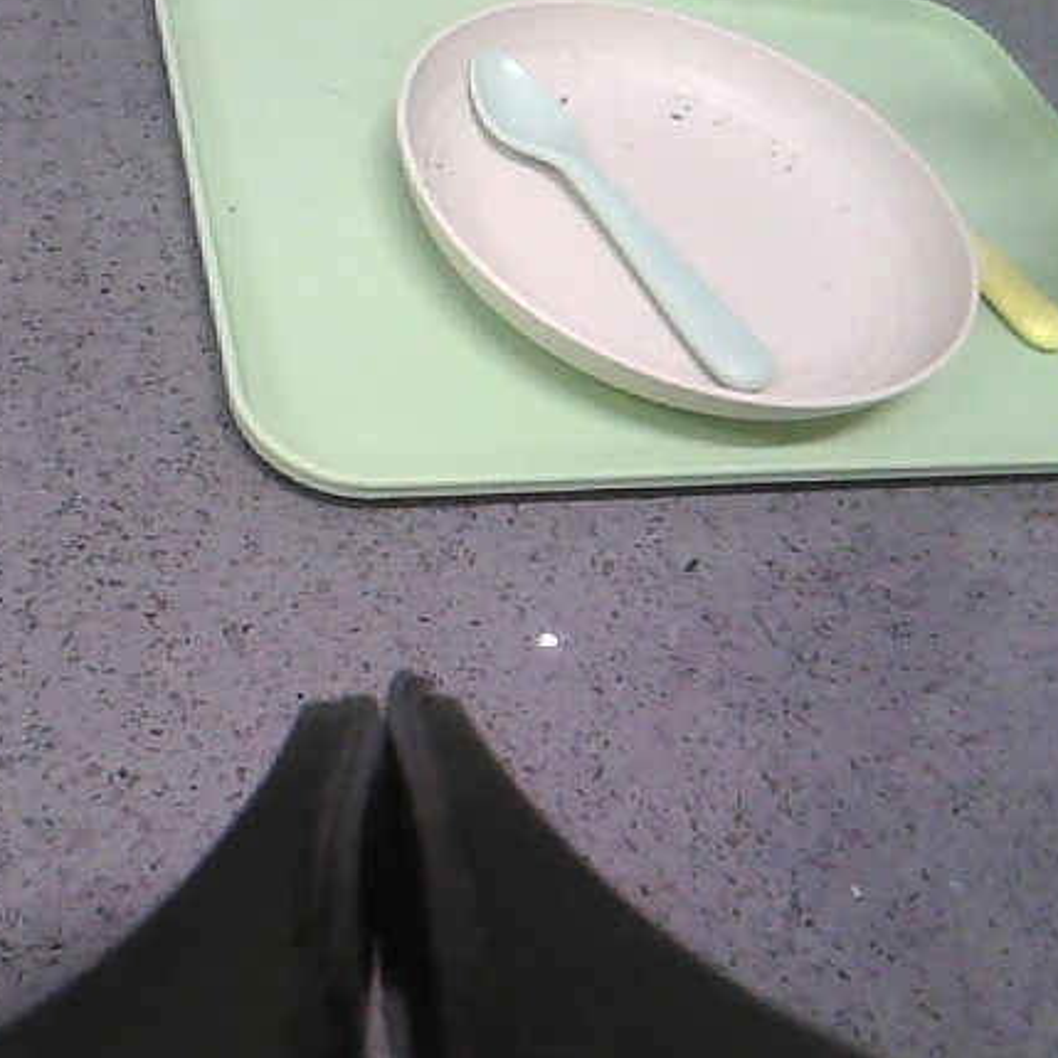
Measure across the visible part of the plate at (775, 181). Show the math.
True size ≈ 19.4 cm
Edges: (409, 76), (956, 349)
Apparent size = sqrt((956 - 409)^2 + (349 - 76)^2) = 611 px
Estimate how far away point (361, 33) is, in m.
0.453
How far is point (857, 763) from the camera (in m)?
0.309
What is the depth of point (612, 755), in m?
0.294
